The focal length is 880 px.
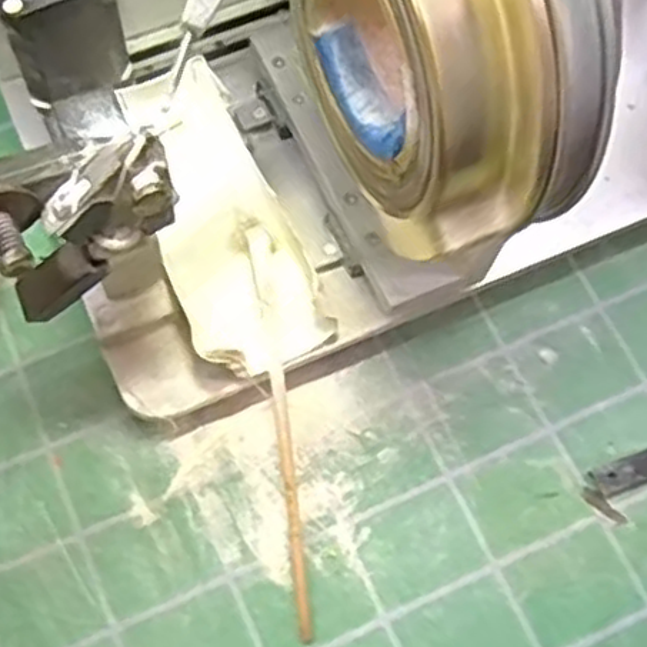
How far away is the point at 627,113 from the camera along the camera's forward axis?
0.403 meters

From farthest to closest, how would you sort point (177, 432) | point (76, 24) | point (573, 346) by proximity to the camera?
point (573, 346) > point (177, 432) > point (76, 24)

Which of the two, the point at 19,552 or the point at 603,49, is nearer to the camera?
the point at 603,49

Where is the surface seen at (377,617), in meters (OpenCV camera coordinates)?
(0.021, 0.113, 0.337)

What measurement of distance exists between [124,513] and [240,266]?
0.110 metres

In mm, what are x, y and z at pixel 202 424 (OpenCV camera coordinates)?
(-50, 42, 357)

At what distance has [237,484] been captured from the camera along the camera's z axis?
352 millimetres

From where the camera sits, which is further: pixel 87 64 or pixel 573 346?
pixel 573 346

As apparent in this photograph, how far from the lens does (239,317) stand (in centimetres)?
34.7

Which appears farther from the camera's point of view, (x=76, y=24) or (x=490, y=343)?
(x=490, y=343)

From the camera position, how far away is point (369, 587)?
0.341 metres

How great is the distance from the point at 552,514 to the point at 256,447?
0.122m

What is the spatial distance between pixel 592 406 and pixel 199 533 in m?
0.171

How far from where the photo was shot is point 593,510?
358mm

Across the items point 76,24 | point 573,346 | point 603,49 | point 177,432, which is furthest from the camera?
point 573,346

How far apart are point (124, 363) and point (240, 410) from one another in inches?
2.05

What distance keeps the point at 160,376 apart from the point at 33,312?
0.214ft

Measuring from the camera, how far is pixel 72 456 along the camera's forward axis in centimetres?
35.2

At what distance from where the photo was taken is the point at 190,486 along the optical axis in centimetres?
34.8

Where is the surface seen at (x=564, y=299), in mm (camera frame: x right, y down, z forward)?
(105, -10, 392)

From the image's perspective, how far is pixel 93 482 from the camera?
0.348 metres

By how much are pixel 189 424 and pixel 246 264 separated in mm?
69

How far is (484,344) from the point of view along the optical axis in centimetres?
38.0
